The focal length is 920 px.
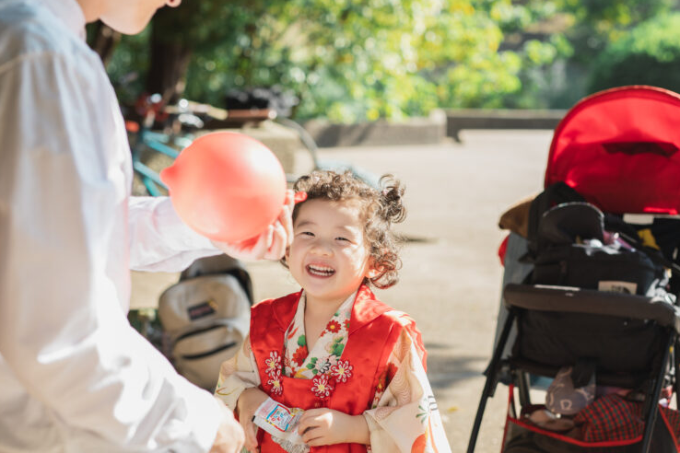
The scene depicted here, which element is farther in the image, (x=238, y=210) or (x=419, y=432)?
(x=419, y=432)

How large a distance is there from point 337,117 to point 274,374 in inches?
488

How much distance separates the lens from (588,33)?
26.1 meters

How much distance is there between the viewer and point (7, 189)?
4.28 ft

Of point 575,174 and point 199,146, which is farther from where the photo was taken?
point 575,174

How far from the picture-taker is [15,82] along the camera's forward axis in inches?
52.5

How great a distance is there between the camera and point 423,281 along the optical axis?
751 centimetres

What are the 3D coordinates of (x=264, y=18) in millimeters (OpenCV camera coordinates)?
(-1066, -2944, 13125)

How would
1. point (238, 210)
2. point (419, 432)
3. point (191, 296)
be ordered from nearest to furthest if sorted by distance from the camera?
point (238, 210) → point (419, 432) → point (191, 296)

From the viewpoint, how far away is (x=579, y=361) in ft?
10.4

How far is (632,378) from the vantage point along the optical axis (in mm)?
3168

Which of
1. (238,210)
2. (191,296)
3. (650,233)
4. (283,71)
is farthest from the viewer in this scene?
(283,71)

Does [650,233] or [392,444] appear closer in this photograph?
[392,444]

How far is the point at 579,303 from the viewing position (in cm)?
309

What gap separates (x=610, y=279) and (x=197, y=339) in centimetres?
225

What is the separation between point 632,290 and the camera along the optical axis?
3.24 meters

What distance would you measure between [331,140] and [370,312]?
39.8ft

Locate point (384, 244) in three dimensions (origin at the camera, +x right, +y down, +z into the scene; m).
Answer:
(0.13, 0.05, 2.72)

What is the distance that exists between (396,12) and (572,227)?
11.1 metres

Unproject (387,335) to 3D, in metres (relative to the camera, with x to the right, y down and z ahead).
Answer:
(0.13, 0.31, 2.56)

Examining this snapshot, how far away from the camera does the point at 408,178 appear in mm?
12308

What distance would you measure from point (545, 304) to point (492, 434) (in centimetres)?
167

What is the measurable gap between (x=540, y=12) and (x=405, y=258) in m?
12.3
